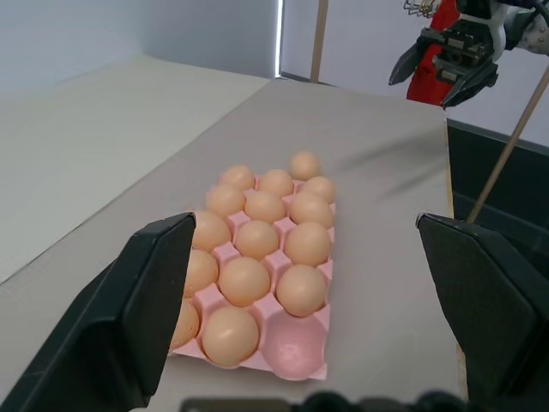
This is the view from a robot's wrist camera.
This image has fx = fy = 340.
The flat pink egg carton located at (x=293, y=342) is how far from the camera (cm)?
24.7

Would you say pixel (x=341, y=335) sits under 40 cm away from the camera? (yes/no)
Yes

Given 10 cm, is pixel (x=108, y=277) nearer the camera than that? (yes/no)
Yes

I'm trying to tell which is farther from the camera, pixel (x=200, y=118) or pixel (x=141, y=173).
pixel (x=200, y=118)

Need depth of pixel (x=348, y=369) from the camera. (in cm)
24.2

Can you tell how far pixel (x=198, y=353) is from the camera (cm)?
21.7

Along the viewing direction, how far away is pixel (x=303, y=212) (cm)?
31.9

